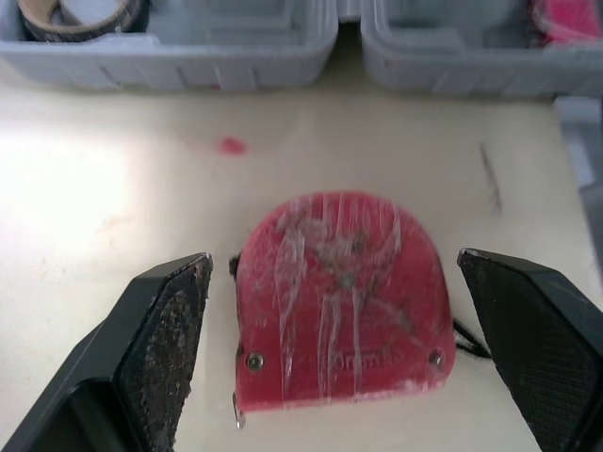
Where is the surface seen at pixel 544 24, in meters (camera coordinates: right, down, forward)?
(0.083, -0.071, 0.127)

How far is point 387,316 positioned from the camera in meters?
0.09

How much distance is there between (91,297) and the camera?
11.1 centimetres

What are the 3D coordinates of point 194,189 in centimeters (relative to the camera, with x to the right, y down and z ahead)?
(-3.6, -1.3, 12.2)

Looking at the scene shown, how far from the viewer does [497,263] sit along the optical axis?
3.37 inches

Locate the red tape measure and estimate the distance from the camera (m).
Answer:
(343,301), 0.091 m

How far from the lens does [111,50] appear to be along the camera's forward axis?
11.2 cm

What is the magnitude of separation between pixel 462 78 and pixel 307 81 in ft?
0.17

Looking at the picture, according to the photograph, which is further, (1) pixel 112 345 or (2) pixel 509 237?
(2) pixel 509 237

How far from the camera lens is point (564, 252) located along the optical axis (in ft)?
0.39

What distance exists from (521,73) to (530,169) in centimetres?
3.2

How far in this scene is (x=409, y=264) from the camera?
3.73 inches

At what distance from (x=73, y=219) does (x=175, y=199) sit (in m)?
0.03

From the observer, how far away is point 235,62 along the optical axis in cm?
11.5

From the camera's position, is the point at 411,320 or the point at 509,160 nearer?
the point at 411,320

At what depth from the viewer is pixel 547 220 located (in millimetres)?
121

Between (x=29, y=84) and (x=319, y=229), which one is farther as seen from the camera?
(x=29, y=84)

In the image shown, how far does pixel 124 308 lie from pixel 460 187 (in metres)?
0.10
